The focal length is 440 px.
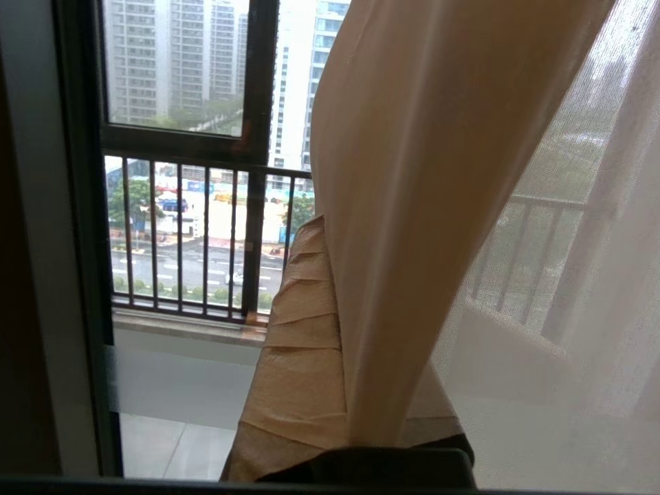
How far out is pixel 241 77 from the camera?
1713 mm

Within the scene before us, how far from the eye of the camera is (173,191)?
1.85 m

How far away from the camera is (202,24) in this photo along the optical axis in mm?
1650

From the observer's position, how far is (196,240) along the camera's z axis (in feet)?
6.28

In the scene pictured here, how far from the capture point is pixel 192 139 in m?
1.79

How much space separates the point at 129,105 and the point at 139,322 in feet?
3.14

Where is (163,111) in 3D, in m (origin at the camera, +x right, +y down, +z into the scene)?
(-0.684, -0.560, 1.771)

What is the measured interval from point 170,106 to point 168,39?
9.86 inches

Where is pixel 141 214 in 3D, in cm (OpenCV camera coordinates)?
(-82.9, -14.6, 188.8)

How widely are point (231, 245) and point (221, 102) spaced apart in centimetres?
60.7

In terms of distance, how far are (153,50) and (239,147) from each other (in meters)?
0.50

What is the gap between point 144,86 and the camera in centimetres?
173.8

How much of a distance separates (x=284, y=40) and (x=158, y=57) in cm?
50.7

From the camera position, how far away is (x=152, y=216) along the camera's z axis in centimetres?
188.7

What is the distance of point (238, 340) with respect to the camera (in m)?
1.95

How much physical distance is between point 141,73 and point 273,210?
76.7 cm

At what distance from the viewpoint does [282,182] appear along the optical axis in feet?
6.04

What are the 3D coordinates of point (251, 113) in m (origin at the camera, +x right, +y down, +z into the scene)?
(-0.314, -0.542, 1.761)
